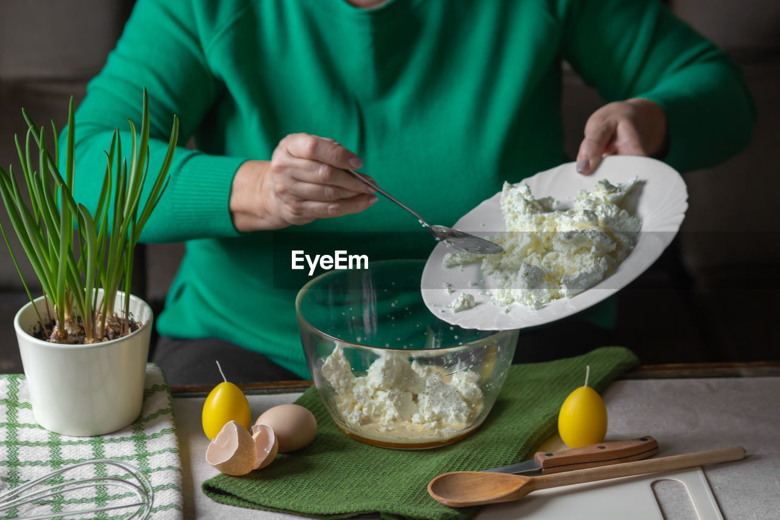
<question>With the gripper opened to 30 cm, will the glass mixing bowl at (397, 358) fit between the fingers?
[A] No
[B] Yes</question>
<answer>B</answer>
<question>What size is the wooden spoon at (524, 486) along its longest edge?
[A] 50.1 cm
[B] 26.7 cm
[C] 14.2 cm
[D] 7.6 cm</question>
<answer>B</answer>
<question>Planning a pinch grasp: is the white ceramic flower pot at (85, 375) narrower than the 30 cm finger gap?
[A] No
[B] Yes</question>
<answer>B</answer>
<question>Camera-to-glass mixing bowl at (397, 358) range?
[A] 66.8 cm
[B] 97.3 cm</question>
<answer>B</answer>
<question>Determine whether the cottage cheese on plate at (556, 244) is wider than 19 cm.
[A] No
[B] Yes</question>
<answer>A</answer>
